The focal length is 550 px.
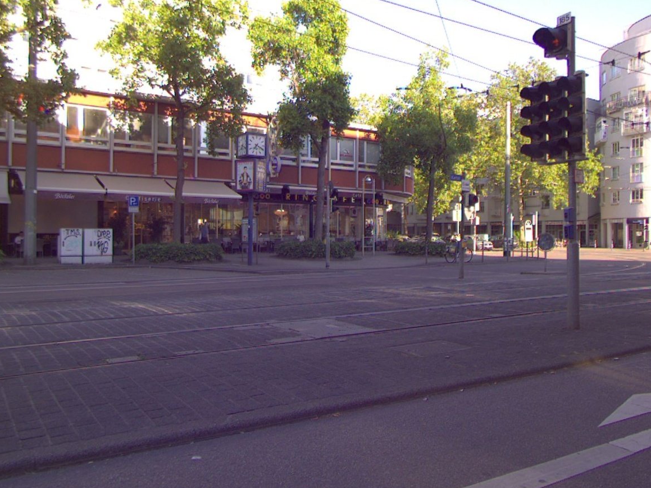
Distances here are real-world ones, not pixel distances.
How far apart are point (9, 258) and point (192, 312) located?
16549mm

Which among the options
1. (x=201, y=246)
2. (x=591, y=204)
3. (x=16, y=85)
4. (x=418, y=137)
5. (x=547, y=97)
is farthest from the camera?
(x=591, y=204)

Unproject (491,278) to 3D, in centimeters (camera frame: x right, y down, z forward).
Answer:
(457, 91, 1560)

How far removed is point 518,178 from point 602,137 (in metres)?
10.8

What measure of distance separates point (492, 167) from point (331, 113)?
152ft

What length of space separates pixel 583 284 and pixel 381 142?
20.9 meters

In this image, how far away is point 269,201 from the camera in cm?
3494

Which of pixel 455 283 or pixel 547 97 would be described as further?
pixel 455 283

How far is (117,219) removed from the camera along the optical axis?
28.1m

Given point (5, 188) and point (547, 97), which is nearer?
point (547, 97)

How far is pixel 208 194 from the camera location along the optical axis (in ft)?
91.5

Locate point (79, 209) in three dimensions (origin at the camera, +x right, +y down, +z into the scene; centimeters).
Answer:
(-1272, -173, 2794)

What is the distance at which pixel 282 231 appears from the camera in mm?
35898

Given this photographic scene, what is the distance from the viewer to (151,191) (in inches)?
1026

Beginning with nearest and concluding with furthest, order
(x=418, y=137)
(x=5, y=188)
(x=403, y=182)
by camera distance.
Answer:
(x=5, y=188)
(x=418, y=137)
(x=403, y=182)

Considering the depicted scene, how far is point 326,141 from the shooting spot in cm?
3480

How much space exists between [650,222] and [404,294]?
72.7 m

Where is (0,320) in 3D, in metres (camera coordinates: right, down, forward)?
(-4.74, 1.07, 7.88)

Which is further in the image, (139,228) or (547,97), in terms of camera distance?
(139,228)

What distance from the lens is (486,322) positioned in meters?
8.27

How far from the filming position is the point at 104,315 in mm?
8288

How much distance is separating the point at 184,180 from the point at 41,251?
7.65m

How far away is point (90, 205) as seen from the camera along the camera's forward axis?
1112 inches
